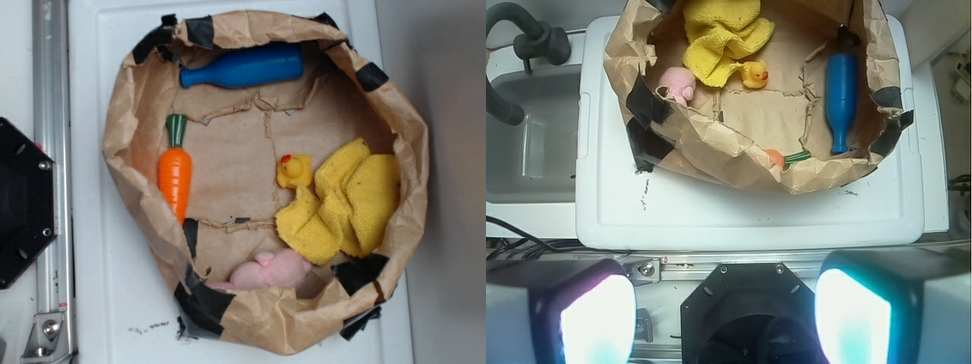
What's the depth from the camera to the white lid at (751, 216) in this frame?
11.2 inches
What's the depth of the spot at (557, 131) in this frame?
13.1 inches
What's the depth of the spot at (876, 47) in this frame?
7.5 inches
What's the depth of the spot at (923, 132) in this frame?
11.5 inches
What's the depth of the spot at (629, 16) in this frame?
7.7 inches
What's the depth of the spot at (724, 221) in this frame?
11.2 inches
